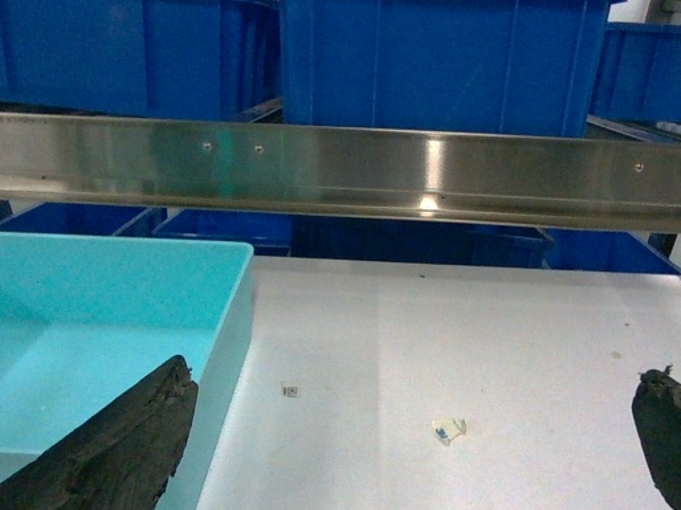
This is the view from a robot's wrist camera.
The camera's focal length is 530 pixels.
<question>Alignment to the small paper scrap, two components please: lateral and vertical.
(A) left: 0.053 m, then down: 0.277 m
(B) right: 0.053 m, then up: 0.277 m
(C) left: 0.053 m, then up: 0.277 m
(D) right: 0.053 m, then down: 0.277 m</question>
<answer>(D)</answer>
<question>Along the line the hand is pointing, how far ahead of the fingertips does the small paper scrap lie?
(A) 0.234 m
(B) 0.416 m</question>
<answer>(A)</answer>
